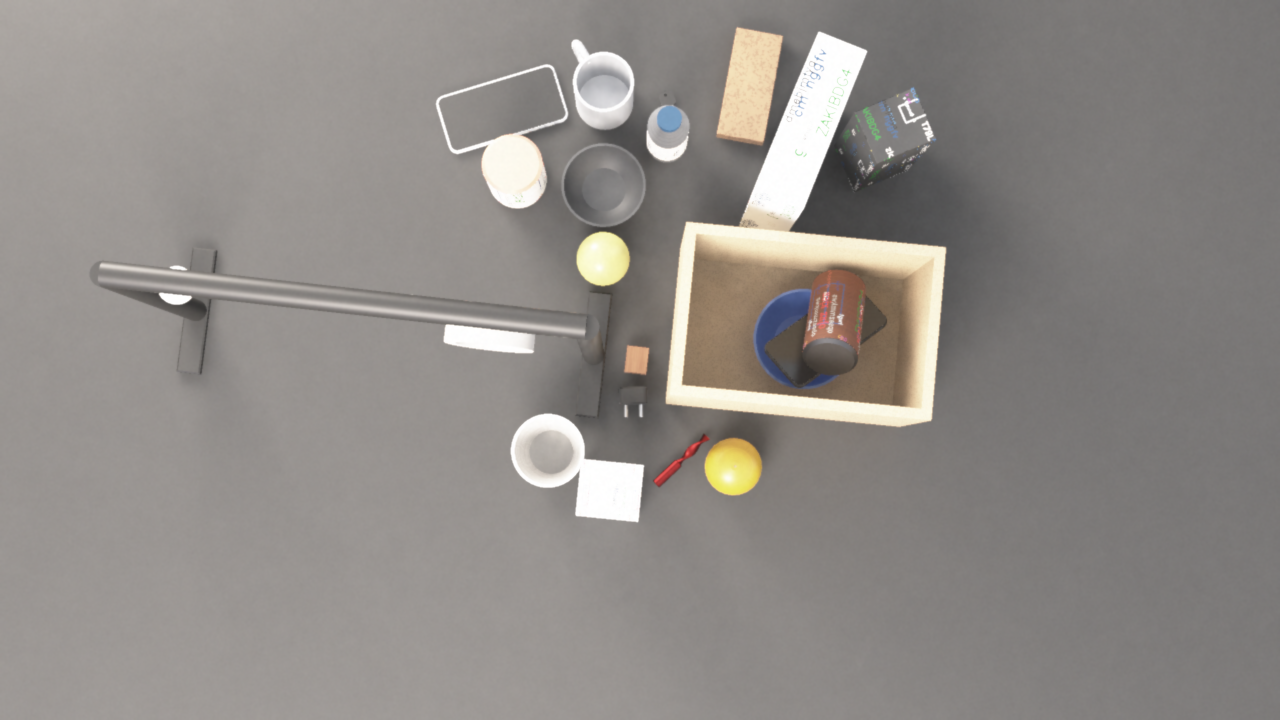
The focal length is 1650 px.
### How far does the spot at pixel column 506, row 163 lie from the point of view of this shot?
approximately 202 centimeters

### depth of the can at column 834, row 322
approximately 195 centimeters

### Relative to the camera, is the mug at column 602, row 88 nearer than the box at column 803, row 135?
no

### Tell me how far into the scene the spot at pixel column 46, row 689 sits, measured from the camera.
approximately 207 centimeters

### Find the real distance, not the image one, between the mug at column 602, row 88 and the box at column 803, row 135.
approximately 38 centimeters

